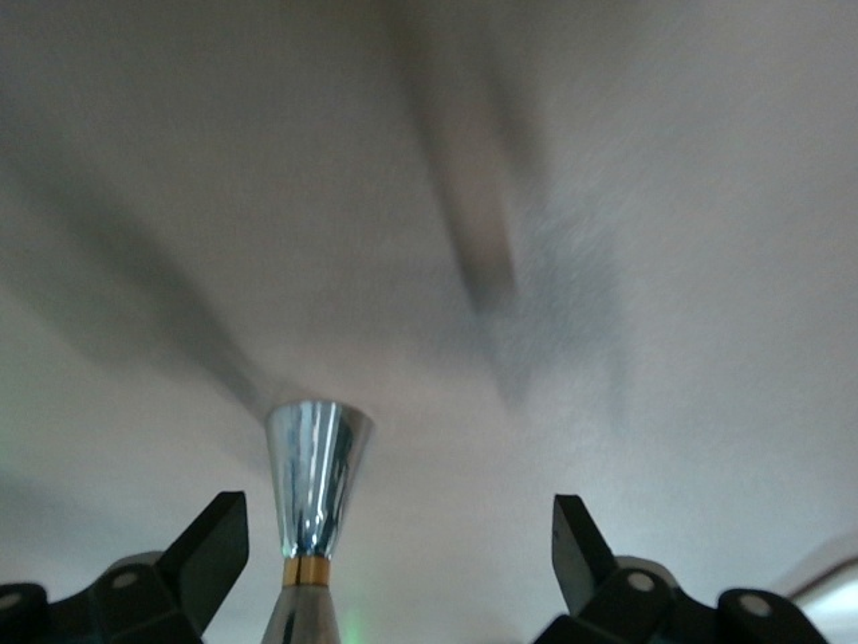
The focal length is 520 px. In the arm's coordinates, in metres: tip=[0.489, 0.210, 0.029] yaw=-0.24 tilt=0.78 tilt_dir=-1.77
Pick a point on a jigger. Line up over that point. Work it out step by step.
Jigger: at (317, 436)
Where the gripper would land: (398, 412)
Gap right in the image ≈ -0.029 m
Gap up in the image ≈ -0.002 m
Image right, in the arm's axes = (cos(yaw), sin(yaw)) = (cos(-0.24), sin(-0.24)) = (0.971, -0.238)
Image up, in the arm's axes = (-sin(yaw), cos(yaw)) = (0.238, 0.971)
Move = gap right * image right + gap up * image up = -0.029 * (0.971, -0.238) + (-0.002) * (0.238, 0.971) = (-0.029, 0.005) m
Target = tip + move = (0.489, 0.210) + (-0.029, 0.005) = (0.460, 0.215) m
Length of the move = sqrt((-0.029)^2 + 0.005^2) = 0.029 m
Lined up before the move (within 0.02 m)? 0.029 >= 0.02, so no
